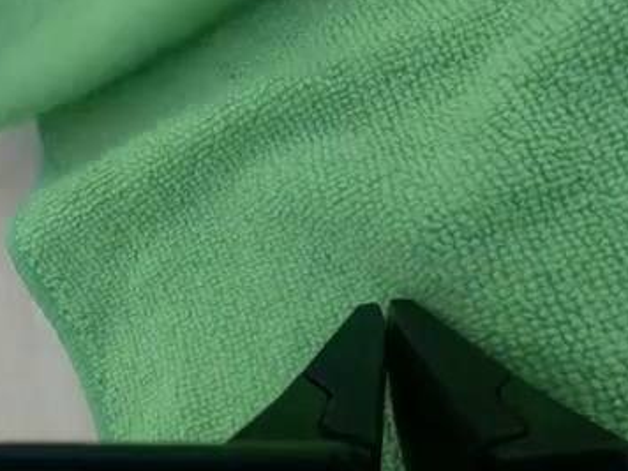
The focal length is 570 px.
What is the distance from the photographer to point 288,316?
0.119m

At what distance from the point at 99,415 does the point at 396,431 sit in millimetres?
78

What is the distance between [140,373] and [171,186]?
0.044m

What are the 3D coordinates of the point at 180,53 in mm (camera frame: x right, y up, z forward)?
(-33, 45, 141)

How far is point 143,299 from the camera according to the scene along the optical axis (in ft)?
0.448

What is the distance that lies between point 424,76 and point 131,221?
0.074m

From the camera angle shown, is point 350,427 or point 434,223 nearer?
point 350,427

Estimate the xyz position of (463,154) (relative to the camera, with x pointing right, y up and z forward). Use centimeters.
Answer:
(2.6, 1.4, 9.9)

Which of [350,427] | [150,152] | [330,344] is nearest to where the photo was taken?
[350,427]

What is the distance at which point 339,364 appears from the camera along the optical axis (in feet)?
0.254

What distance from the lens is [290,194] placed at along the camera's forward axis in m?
0.118

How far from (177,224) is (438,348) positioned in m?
0.072

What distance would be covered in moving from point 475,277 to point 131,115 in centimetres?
9.7

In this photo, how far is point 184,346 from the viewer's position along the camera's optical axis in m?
0.130

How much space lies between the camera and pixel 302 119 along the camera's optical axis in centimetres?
11.9

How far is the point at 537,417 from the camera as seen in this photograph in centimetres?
6.3

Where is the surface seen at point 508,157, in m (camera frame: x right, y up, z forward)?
(0.033, 0.013, 0.095)

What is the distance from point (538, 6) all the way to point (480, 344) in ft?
0.198

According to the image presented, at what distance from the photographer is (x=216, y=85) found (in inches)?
5.22

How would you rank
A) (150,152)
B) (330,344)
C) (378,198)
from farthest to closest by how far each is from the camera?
1. (150,152)
2. (378,198)
3. (330,344)

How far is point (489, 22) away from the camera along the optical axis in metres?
0.104

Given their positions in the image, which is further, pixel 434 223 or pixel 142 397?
pixel 142 397

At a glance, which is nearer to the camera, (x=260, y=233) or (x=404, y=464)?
(x=404, y=464)
